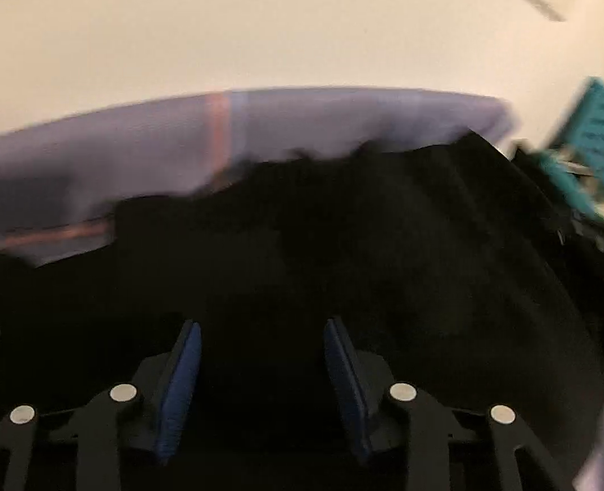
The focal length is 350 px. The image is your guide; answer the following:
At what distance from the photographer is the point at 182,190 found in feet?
0.76

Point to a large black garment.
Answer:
[372, 258]

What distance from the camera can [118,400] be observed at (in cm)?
6.8

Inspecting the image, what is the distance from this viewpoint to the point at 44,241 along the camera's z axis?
17.9cm

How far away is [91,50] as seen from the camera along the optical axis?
0.14 m

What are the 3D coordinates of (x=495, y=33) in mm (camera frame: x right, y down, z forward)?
(216, -220, 282)

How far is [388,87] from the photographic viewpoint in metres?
0.29

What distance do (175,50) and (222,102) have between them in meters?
0.05

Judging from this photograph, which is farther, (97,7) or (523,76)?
(523,76)

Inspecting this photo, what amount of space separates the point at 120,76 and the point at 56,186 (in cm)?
7.8

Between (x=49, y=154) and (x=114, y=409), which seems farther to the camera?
(x=49, y=154)

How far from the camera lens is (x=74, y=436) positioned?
0.186 feet

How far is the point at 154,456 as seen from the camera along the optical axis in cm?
6.0

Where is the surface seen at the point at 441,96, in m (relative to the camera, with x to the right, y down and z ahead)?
(0.150, -0.152, 0.323)

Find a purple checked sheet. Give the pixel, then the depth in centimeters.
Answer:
[89, 166], 18.0 centimeters

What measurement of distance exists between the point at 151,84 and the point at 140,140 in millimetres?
36

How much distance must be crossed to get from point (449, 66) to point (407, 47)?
0.07 metres

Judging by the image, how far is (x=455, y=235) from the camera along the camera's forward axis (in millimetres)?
218

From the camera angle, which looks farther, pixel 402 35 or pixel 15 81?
pixel 402 35
